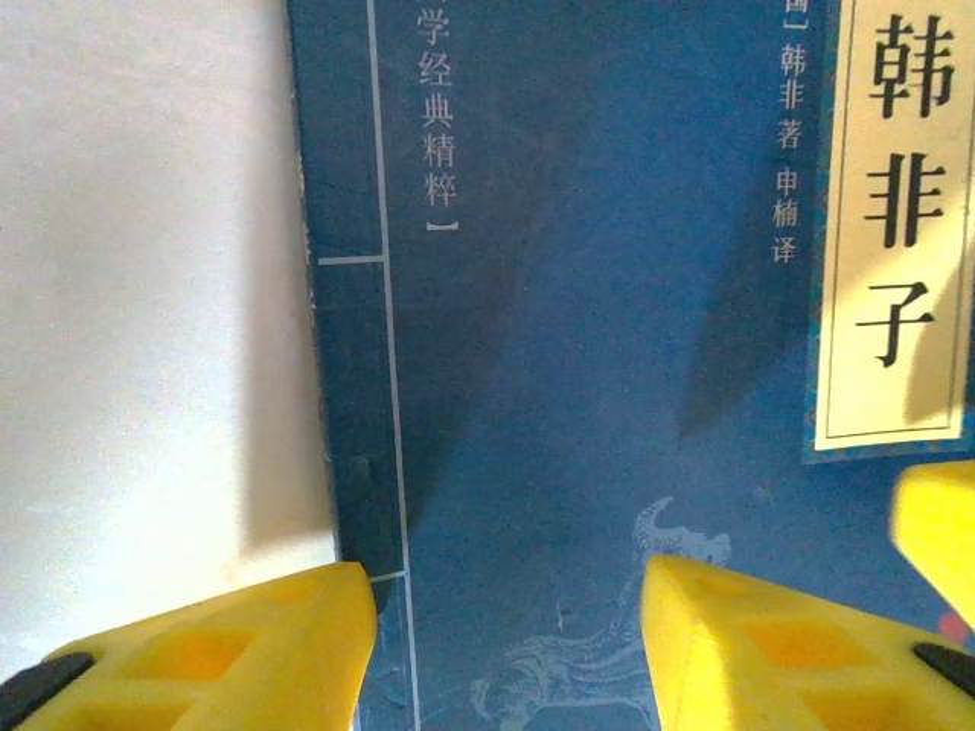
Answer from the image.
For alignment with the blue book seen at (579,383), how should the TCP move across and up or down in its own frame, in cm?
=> right 1.3 centimetres / up 2.8 centimetres
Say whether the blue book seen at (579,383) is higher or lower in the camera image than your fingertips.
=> higher
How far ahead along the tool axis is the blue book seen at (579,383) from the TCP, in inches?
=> 0.6 inches
